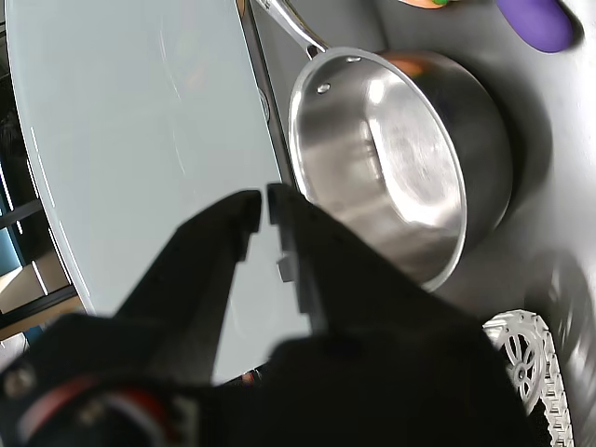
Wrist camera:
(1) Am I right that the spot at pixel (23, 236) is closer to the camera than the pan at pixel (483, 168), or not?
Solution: No
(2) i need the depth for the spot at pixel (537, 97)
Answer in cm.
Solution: 24.7 cm
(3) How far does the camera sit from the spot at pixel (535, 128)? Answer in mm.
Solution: 261 mm
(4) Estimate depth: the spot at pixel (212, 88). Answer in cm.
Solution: 56.9 cm
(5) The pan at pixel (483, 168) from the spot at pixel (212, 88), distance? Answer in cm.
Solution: 43.7 cm
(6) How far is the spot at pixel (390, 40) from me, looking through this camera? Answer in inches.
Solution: 14.1 in
